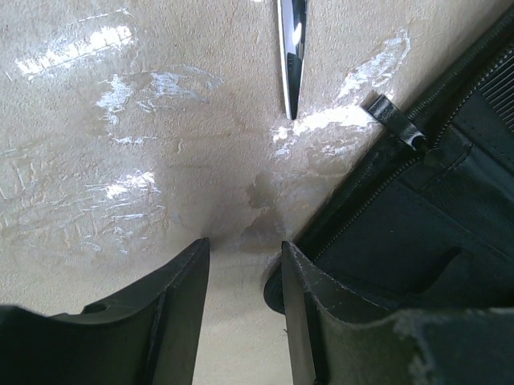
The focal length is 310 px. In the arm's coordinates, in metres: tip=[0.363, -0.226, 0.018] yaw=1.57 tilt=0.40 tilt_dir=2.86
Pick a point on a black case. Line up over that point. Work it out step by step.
Black case: pixel (414, 233)
Going straight down, the gripper lands at: (244, 240)
Offset right in the image ≈ 0.085 m
Offset up in the image ≈ 0.003 m
Image right, in the arm's axes = (cos(yaw), sin(yaw)) = (cos(1.57), sin(1.57)) = (0.001, 1.000)
Image up, in the arm's axes = (-sin(yaw), cos(yaw)) = (-1.000, 0.001)
Move = offset right × image right + offset up × image up = 0.085 × (0.001, 1.000) + 0.003 × (-1.000, 0.001) = (-0.003, 0.085) m
Target = tip + move = (0.363, -0.226) + (-0.003, 0.085) = (0.360, -0.141) m
Distance to move = √((-0.003)² + 0.085²) = 0.085 m
Lined up to begin with (within 0.02 m)? 0.085 ≥ 0.02, so no
